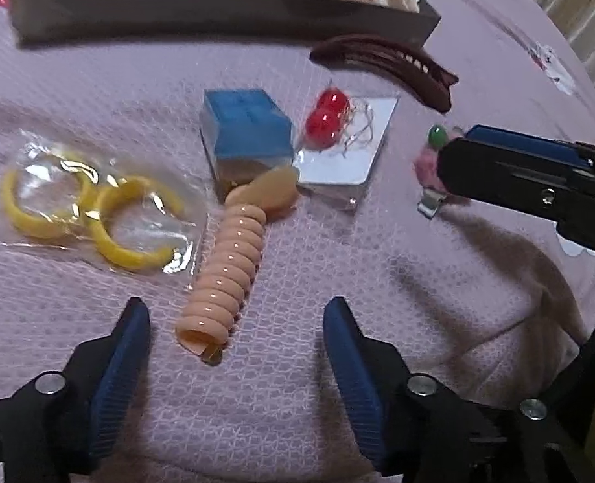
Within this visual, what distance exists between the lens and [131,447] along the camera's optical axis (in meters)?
0.107

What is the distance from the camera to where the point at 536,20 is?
52.6 cm

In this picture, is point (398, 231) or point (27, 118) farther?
point (398, 231)

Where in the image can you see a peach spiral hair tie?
(225, 278)

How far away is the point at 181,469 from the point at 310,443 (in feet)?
0.151

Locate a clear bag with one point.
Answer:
(93, 213)

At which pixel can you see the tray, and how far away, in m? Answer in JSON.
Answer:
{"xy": [222, 16], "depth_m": 0.201}

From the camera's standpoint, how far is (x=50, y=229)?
0.124 meters

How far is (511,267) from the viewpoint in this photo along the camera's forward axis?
0.703 ft

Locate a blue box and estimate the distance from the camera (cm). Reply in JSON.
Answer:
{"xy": [245, 129], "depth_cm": 15.5}

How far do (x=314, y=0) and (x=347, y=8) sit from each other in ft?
0.091

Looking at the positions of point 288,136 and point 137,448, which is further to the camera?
point 288,136

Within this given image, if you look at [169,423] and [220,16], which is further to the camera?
[220,16]

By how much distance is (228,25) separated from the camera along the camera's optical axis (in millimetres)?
209

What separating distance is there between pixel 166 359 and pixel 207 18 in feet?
0.603

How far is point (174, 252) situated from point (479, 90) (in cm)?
28.8

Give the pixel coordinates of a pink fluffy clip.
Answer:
(430,168)

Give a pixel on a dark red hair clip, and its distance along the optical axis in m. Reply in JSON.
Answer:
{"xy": [384, 58], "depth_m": 0.238}

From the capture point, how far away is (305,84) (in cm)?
21.4

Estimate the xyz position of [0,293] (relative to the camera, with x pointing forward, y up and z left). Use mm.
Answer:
(110, -20, 101)

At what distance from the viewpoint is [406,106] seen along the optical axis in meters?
0.242

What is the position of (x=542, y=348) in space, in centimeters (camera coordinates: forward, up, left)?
(22.5, -7.3, -16.7)

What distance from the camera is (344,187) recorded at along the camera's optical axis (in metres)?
0.169
